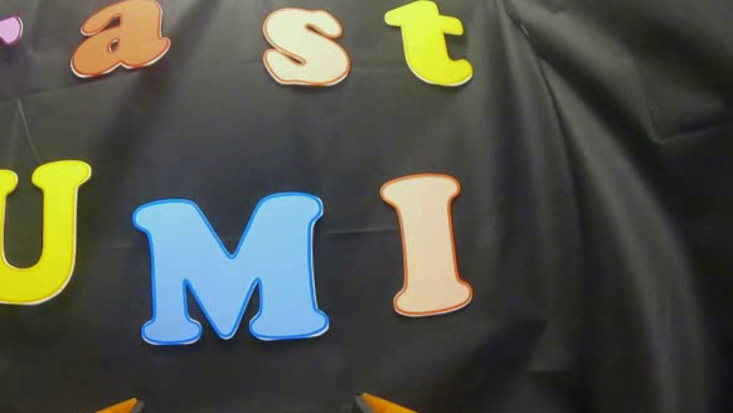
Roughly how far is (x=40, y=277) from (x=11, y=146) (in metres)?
0.320

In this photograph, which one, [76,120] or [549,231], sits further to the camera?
[549,231]

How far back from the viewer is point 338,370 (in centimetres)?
70.8

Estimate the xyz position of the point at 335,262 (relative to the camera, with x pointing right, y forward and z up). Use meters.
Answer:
(-0.055, 0.733, -0.116)

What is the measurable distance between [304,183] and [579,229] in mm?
634

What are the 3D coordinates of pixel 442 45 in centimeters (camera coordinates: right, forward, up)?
(20.7, 89.9, 43.1)

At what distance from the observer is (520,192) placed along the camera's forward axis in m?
0.868

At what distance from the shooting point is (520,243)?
2.787 ft

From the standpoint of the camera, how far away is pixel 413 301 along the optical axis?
76.4 centimetres

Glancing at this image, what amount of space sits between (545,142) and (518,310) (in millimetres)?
424

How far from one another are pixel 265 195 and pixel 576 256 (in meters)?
0.701

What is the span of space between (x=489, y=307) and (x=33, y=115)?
1054 millimetres

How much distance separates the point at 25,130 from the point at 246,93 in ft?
1.532

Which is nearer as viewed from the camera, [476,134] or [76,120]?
[76,120]

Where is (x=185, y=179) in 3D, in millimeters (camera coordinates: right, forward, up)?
(-321, 672, 60)

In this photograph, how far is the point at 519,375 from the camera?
2.654 ft

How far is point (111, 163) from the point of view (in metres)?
0.632

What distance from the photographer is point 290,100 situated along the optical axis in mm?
758

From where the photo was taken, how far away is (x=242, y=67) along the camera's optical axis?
2.430 feet

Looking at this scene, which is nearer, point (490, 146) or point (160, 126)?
point (160, 126)

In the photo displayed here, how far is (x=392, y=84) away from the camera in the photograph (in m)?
0.832
